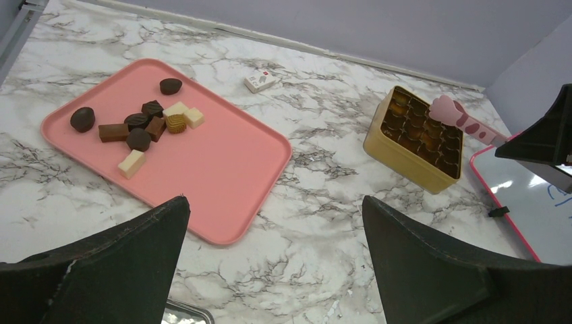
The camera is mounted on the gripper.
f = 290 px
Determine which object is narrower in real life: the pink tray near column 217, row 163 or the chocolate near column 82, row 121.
chocolate
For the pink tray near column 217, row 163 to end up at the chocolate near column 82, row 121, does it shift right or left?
left
